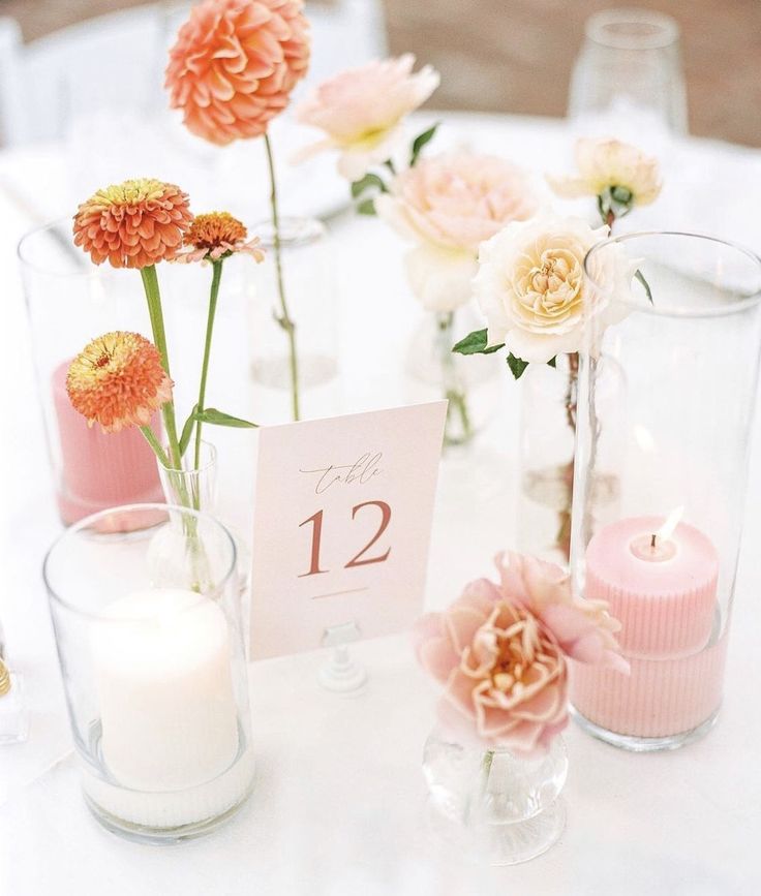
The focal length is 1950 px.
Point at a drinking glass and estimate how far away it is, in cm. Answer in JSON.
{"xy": [630, 74], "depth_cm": 159.5}
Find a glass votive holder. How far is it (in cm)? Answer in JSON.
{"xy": [152, 669], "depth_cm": 96.8}
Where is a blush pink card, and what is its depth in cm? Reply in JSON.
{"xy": [343, 525], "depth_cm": 105.3}
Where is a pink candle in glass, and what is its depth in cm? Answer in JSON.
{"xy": [655, 628], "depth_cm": 103.1}
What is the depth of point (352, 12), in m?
2.011
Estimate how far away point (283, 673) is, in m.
1.120
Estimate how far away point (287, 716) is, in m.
1.087
